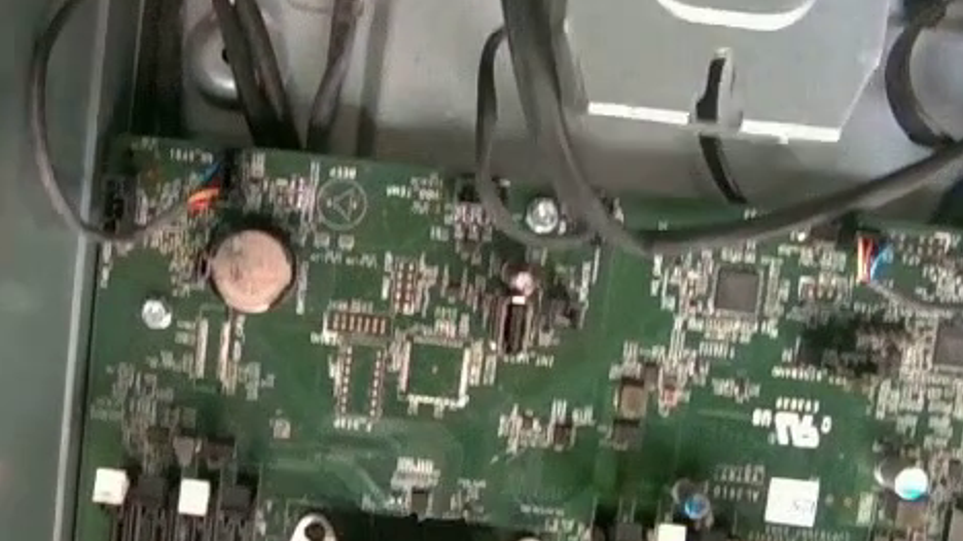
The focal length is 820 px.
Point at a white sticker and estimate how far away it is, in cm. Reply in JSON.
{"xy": [791, 498], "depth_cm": 21.2}
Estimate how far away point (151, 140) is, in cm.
20.8
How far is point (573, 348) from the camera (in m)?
0.210
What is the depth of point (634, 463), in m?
0.212
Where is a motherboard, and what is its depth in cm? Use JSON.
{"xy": [758, 451], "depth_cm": 21.2}
